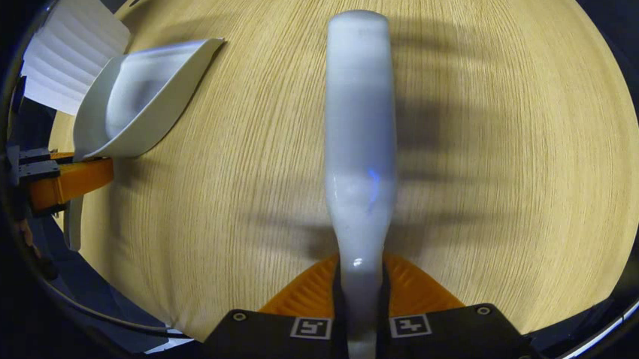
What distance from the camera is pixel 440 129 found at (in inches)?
6.13

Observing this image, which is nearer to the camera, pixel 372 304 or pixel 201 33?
pixel 372 304

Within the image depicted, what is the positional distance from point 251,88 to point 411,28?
0.154 metres

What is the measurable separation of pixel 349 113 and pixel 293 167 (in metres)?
0.089

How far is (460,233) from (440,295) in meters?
0.083

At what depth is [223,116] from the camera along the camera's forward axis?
0.190m

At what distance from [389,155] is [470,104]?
0.113 metres

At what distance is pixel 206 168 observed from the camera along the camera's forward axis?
0.630 ft

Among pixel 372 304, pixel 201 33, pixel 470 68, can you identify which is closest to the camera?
pixel 372 304

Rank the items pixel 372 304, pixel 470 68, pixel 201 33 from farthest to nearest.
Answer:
pixel 201 33 > pixel 470 68 > pixel 372 304

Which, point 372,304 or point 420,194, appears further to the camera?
point 420,194

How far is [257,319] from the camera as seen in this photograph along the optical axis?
74mm

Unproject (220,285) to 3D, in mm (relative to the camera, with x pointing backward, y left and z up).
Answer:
(-188, 92, -110)

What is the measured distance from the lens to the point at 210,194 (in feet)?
0.625

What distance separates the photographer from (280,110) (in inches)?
7.12

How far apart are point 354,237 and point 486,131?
0.455ft

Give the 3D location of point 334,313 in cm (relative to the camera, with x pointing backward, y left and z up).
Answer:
(-8.3, -0.4, -6.1)

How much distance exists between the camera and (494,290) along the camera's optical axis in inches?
5.52

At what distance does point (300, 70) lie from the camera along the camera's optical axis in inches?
7.00

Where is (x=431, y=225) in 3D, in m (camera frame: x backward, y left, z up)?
(-0.154, -0.077, -0.039)

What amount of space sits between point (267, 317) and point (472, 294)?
0.162m

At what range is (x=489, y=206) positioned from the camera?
0.145 m

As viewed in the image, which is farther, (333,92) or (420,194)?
(420,194)
